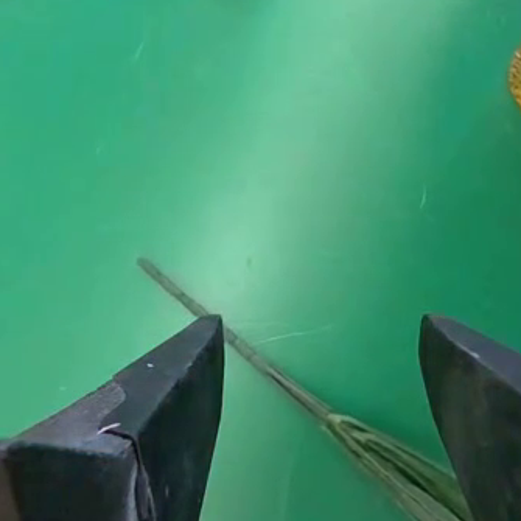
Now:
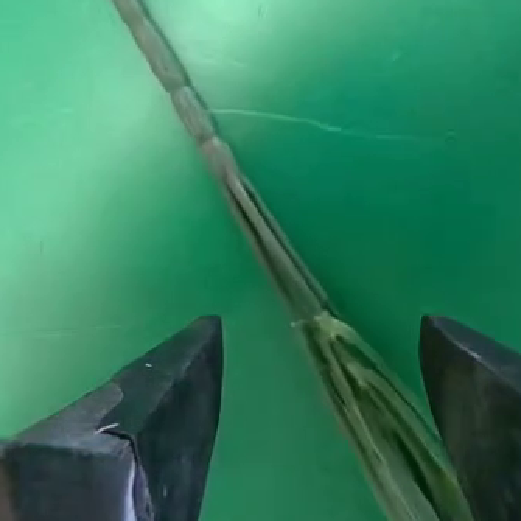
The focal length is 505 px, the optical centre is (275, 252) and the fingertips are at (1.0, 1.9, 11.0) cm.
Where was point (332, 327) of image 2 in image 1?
[338, 418]
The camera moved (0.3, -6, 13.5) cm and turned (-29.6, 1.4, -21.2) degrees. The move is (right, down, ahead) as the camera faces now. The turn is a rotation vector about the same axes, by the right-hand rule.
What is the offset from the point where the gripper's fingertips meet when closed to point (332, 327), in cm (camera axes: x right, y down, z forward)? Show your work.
In image 1: (338, 418)
Lens distortion: small
Without the rotation = (338, 418) rotated by (29.6, -1.4, 21.2) degrees = (309, 165)
Disparity in y = 165 - 327 = -162 px
Pixels from centre = 165 - 252 = -87 px
Depth = (focal length * move down - pixels from centre * move ahead) / disparity = (505 * (-6) - (-87) * 13.5) / (-162) = (-3030 - (-1174.5)) / (-162) = -1855.5 / (-162) = 11.5 cm
Right of the camera = (x - centre x) * depth / focal length = (332 - 275) * 11.5 / 505 = 1.3 cm
Down from the camera = (y - centre y) * depth / focal length = (327 - 252) * 11.5 / 505 = 1.7 cm
From the fingertips = (right, down, depth) - fingertips = (1.3, 1.7, 11.5) - (1.0, 1.9, 11.0) = (0.3, -0.2, 0.5) cm
Would closing now pinch that exact spot? maybe
